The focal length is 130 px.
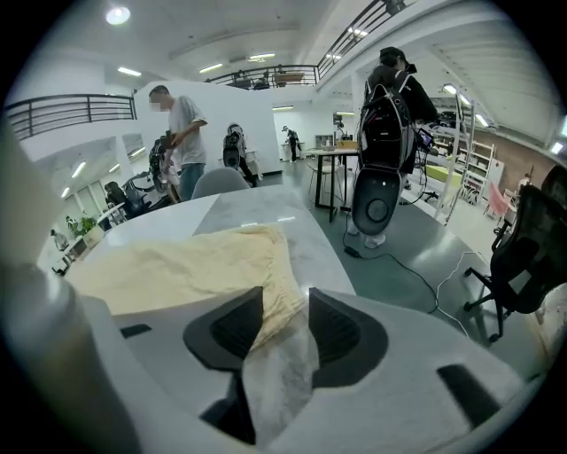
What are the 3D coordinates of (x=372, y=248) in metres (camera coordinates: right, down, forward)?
(0.830, 0.247, 1.123)

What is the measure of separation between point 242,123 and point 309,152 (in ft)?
8.800

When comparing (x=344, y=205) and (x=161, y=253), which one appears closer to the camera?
(x=161, y=253)

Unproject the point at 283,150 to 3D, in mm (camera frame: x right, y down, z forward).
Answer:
(-70, -2899, 4979)

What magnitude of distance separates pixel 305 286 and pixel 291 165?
4846mm

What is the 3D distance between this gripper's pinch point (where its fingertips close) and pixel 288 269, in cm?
4.1

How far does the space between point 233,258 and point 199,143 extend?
4.873 ft

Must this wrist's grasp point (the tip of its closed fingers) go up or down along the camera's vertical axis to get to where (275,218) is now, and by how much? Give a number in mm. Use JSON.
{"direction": "up", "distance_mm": 62}

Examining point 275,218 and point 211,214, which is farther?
point 211,214

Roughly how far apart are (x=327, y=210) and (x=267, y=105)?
3153 mm

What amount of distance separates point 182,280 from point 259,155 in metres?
3.770

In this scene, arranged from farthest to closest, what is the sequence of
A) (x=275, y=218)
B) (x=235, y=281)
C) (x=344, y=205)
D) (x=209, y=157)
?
(x=209, y=157)
(x=344, y=205)
(x=275, y=218)
(x=235, y=281)

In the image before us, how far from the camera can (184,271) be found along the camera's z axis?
0.157m

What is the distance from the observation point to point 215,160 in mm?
3230

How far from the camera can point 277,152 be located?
11.144 feet

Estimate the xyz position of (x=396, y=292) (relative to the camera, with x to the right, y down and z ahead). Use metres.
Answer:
(0.818, 0.510, 0.746)

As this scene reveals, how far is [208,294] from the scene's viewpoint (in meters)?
0.130

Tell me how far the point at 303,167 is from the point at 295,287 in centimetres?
441.8

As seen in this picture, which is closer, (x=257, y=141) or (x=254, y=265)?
(x=254, y=265)

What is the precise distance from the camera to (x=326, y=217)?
1.603 meters

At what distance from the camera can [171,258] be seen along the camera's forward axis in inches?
6.91

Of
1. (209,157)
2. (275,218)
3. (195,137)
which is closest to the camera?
(275,218)

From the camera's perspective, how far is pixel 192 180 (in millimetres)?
1137

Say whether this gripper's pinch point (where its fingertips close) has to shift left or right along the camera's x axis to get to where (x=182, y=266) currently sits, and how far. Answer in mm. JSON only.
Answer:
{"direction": "left", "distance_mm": 145}

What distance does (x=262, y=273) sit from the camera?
0.145 metres

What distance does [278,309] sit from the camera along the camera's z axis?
0.110 metres

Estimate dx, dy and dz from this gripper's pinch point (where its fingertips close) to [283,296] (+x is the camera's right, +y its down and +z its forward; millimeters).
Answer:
(5, 18, 12)
